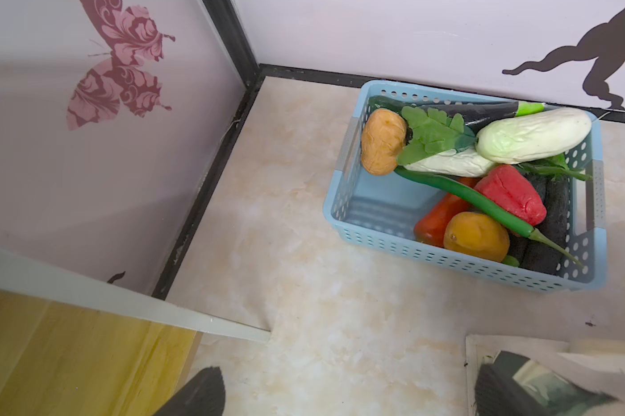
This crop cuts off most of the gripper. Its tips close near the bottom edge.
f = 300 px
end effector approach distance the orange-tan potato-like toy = 33.1 centimetres.
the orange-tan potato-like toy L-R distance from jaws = 5.1 centimetres to the right.
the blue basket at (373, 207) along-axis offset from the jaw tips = 32.9 centimetres.
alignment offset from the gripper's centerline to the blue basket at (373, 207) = 4.3 centimetres to the right, 9.8 centimetres down.
